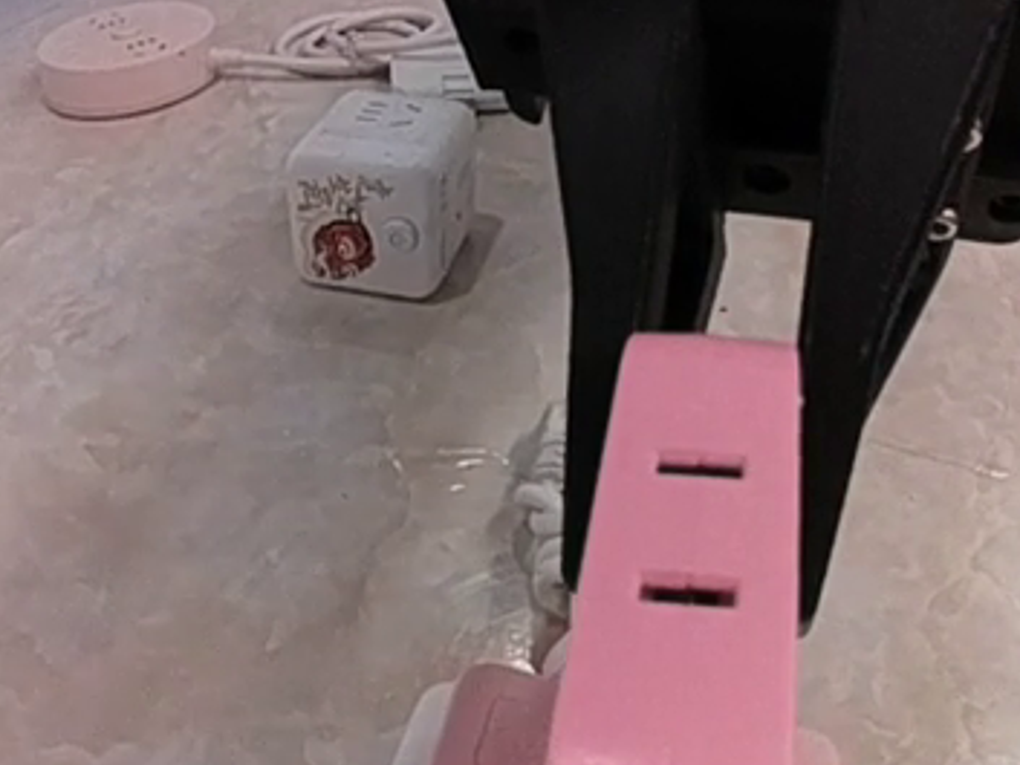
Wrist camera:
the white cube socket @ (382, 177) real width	6.8 cm
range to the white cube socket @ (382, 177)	33.6 cm
